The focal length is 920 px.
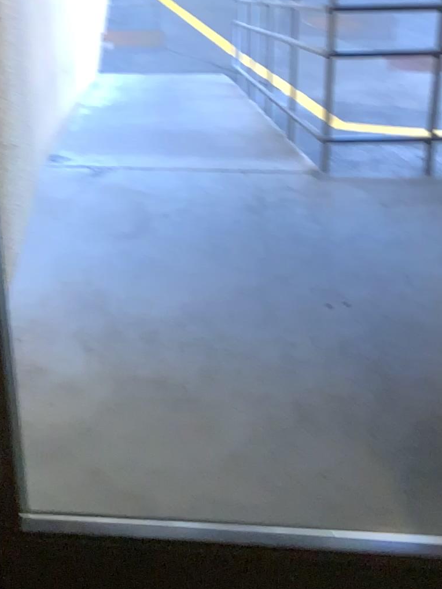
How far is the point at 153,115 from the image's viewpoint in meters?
3.79

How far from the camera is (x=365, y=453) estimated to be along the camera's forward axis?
7.81ft

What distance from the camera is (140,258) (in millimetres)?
3309

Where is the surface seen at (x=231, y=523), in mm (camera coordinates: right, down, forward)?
(23, 507, 2083)

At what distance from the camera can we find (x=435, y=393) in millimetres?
2612

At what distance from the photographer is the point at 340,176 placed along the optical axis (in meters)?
3.93

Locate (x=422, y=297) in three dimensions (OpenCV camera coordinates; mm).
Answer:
(662, 9, 3056)

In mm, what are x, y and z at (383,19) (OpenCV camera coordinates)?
(651, -1099, 3658)

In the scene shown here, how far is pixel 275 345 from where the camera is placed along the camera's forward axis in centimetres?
284

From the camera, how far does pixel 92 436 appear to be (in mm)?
2433

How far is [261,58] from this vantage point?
374 cm

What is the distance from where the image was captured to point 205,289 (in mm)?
3125
